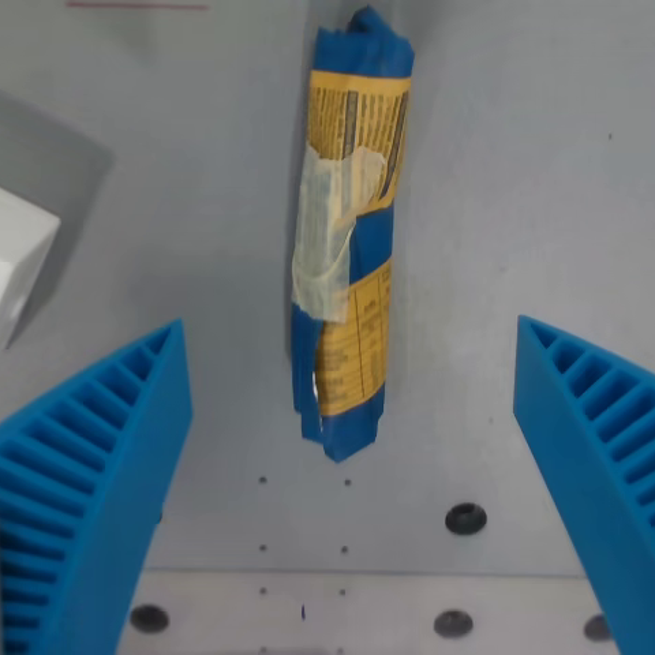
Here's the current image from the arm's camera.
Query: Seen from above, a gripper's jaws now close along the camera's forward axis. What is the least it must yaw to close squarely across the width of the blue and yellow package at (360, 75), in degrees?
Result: 88°
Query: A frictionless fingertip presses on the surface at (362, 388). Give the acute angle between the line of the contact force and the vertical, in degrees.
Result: 43°
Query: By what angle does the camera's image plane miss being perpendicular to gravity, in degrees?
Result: 26°
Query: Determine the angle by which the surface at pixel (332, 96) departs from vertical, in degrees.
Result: 40°
